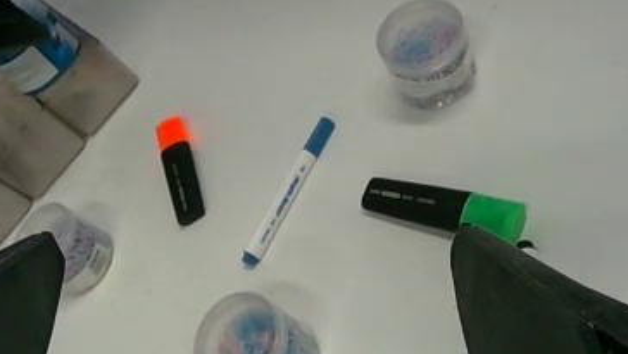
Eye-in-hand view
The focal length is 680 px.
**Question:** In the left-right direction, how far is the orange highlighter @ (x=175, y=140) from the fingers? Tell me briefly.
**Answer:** That's 8.0 cm left.

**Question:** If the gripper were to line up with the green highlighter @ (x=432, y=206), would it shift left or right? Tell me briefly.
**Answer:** I'd say right.

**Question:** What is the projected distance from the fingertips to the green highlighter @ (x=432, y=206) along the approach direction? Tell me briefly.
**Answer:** The green highlighter @ (x=432, y=206): 16.1 cm.

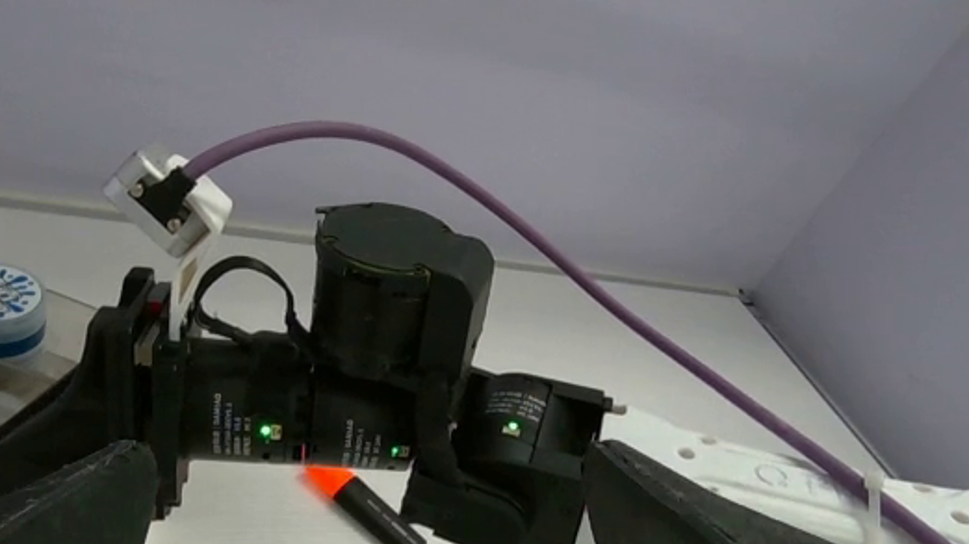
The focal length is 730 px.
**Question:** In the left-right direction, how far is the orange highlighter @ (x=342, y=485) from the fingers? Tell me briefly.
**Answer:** That's 3.3 cm left.

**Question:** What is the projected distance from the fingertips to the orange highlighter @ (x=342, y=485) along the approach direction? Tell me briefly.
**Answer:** The orange highlighter @ (x=342, y=485): 19.5 cm.

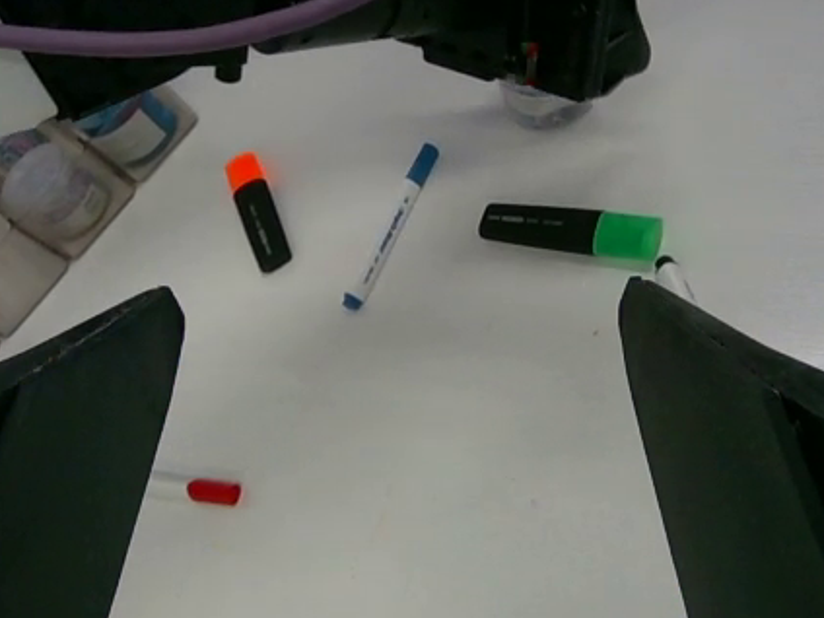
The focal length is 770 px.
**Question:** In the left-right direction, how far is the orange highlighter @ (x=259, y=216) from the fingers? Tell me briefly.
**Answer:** That's 10.8 cm left.

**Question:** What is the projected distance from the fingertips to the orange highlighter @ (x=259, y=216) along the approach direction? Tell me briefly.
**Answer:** The orange highlighter @ (x=259, y=216): 25.4 cm.

